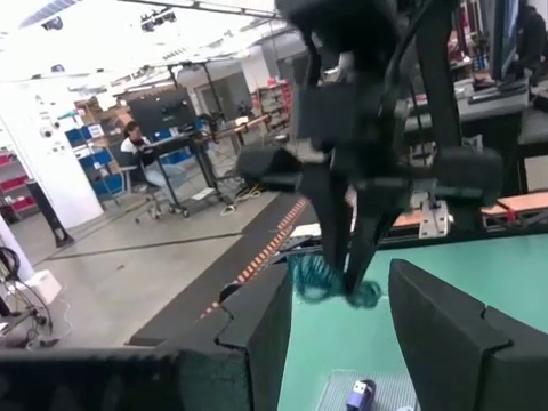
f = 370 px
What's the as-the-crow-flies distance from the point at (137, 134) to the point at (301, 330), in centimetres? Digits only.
471.8
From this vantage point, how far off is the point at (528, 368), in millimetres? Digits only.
47
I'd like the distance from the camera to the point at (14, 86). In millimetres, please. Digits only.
5376
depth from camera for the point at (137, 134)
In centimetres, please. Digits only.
484.0
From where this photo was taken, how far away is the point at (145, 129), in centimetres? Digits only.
476.5
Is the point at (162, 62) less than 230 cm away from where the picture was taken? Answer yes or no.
No.
